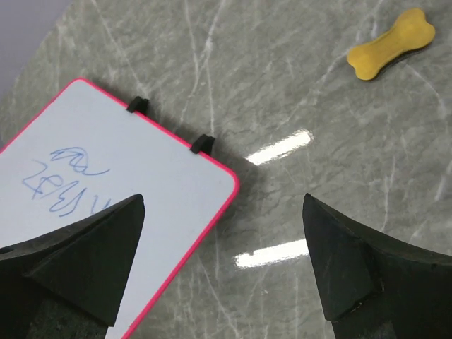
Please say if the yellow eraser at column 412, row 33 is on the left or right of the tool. That's right.
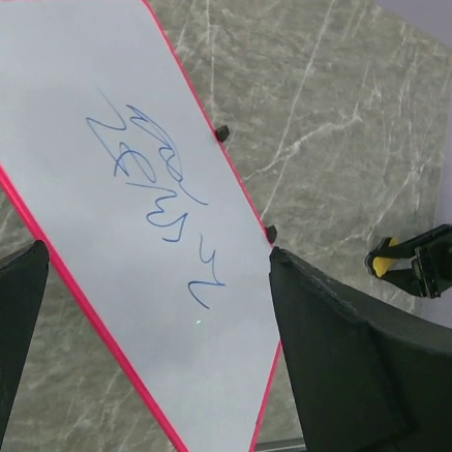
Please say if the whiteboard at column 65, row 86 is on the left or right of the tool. That's left.
